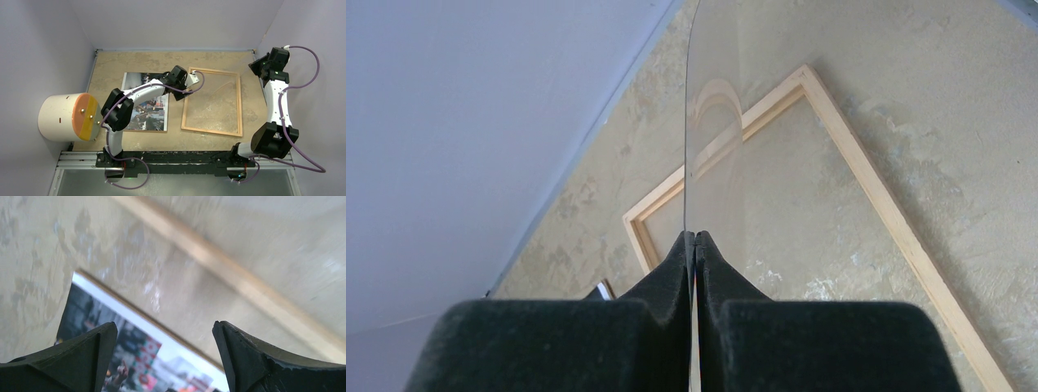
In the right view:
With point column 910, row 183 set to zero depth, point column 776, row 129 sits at 3.0 inches.
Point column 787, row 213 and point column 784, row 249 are 1.6 inches apart.
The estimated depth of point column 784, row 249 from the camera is 15.7 inches.
